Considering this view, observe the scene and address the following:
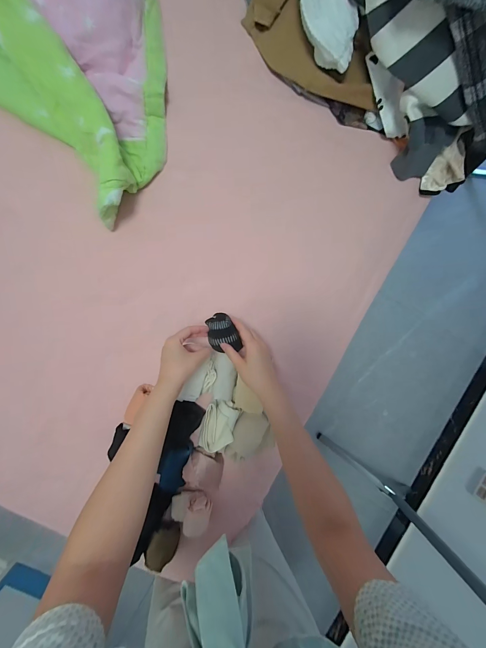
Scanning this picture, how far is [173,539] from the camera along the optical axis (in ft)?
1.833

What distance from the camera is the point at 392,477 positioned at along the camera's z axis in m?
1.229

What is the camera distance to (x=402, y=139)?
561 mm

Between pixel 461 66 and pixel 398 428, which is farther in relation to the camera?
pixel 398 428

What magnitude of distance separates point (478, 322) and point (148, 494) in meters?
1.425

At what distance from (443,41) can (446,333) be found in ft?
3.478

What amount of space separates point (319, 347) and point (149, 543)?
51.3 centimetres

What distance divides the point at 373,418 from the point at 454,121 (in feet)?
3.577

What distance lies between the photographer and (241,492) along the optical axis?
1.910ft

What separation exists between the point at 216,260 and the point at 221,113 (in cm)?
30.6

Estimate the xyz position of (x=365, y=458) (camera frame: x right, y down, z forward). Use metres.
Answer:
(0.531, 0.586, 1.202)

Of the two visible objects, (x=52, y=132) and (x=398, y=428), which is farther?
(x=398, y=428)

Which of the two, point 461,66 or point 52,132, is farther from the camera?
point 52,132

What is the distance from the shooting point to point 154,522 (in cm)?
54.4

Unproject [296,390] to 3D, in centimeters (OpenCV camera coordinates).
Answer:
(11.5, 14.2, 59.0)

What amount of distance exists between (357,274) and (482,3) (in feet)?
1.282

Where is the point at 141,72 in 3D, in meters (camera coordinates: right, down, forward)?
(-0.195, -0.486, 0.534)

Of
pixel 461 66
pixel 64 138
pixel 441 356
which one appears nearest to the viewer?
pixel 461 66

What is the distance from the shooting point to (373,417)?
1.228 meters

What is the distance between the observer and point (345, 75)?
526 millimetres

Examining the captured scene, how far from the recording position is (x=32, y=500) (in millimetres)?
568

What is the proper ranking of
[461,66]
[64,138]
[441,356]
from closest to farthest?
[461,66], [64,138], [441,356]

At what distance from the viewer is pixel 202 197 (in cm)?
56.1
